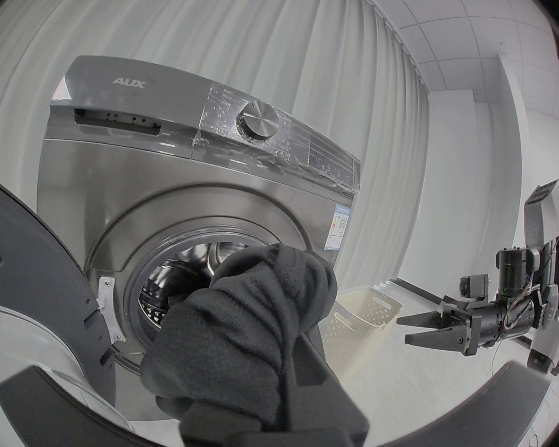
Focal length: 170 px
Query: I'd like to know the distance between the spot at 153,218 and the spot at 292,135. I need it in millimetres. No need to be exact.
Result: 251
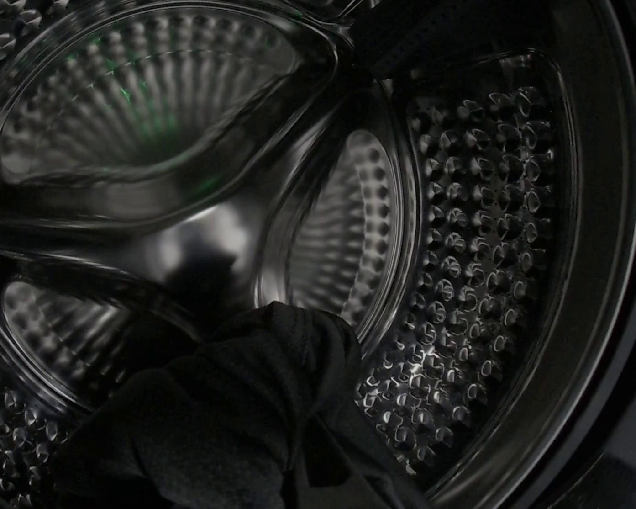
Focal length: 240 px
Query: I'd like to know the distance between the spot at 212,181 and the spot at 126,249. I need it in millimetres. No need to be exact.
Result: 83
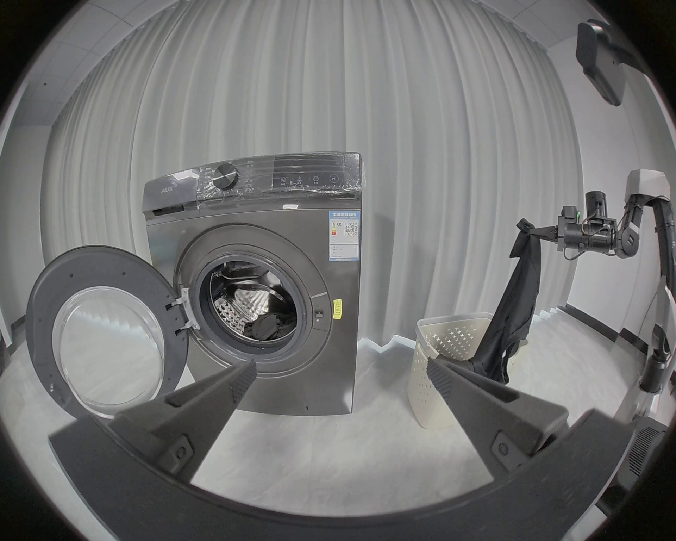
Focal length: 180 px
Query: I'd like to know the distance between the spot at 324,344 and the spot at 490,233. I need it in millimetres. No need to be exact.
Result: 1011
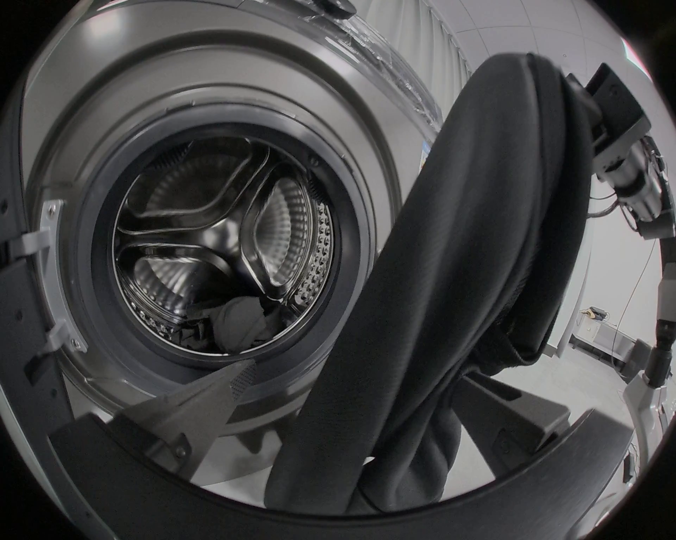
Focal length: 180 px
Query: I'd like to know the distance between the spot at 360,203 and the drum at pixel 212,233. I need it in millimetres. No need to be exact.
Result: 324
